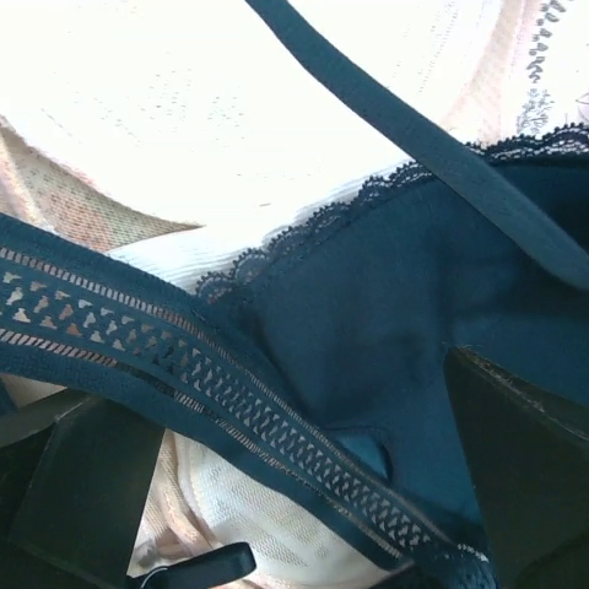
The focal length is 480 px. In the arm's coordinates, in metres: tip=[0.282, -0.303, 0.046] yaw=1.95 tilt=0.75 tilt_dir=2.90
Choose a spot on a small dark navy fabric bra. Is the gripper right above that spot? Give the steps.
Small dark navy fabric bra: pixel (382, 288)
Going straight down, the gripper lands at: (309, 357)
Offset right in the picture ≈ 0.020 m
Offset up in the picture ≈ 0.021 m
Picture right, in the arm's axes = (cos(yaw), sin(yaw)) = (cos(1.95), sin(1.95)) = (-0.370, 0.929)
Picture up, in the arm's axes = (-sin(yaw), cos(yaw)) = (-0.929, -0.370)
Move = offset right * picture right + offset up * picture up = 0.020 * (-0.370, 0.929) + 0.021 * (-0.929, -0.370) = (-0.027, 0.011) m
New position = tip + move = (0.282, -0.303) + (-0.027, 0.011) = (0.255, -0.292) m
Distance to move = sqrt((-0.027)^2 + 0.011^2) = 0.029 m
Lined up (within 0.02 m)? 0.029 >= 0.02, so no
